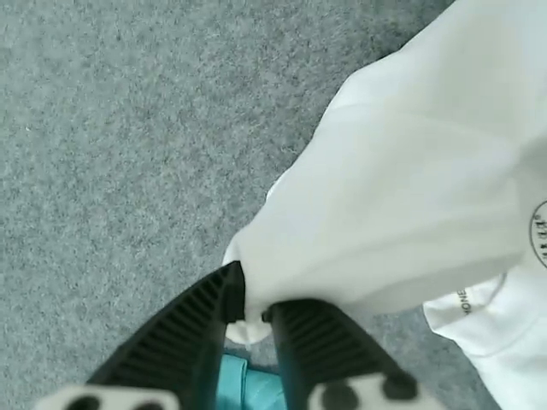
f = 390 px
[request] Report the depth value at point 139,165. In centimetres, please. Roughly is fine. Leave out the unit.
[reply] 23
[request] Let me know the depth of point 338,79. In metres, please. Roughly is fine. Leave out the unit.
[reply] 0.19
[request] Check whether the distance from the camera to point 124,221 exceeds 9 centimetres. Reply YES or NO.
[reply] YES
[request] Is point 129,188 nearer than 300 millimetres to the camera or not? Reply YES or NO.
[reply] YES
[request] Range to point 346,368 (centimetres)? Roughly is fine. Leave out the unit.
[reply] 9
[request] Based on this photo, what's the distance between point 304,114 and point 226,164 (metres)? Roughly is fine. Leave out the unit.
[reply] 0.05
